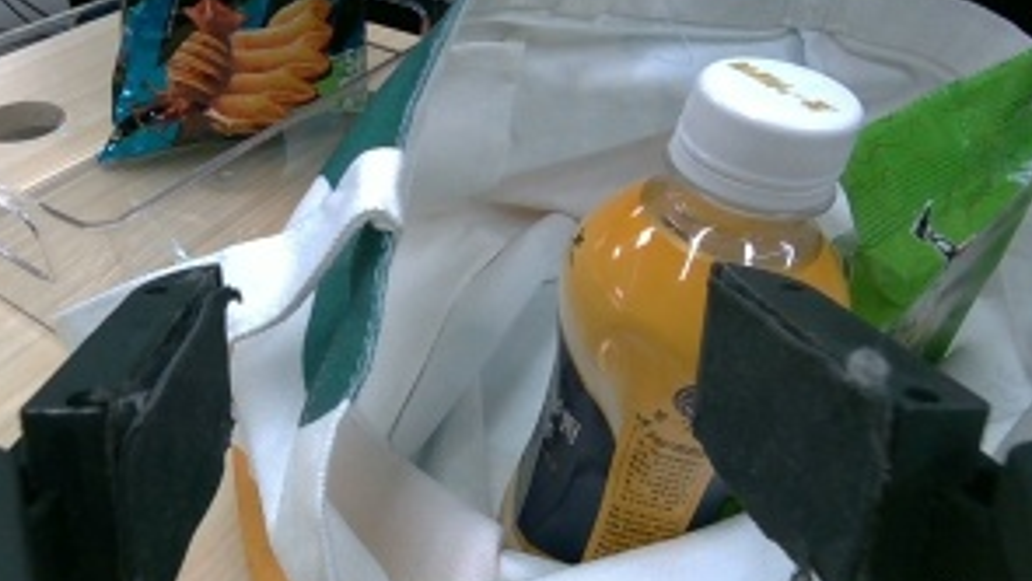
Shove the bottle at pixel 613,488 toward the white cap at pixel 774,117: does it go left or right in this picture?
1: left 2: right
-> 2
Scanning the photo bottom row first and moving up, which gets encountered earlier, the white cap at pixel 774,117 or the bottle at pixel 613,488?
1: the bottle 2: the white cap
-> 1
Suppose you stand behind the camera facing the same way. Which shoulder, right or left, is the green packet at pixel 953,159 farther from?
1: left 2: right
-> 1
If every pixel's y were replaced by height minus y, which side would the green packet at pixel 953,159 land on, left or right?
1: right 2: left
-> 1
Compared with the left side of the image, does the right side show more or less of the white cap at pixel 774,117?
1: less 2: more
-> 2
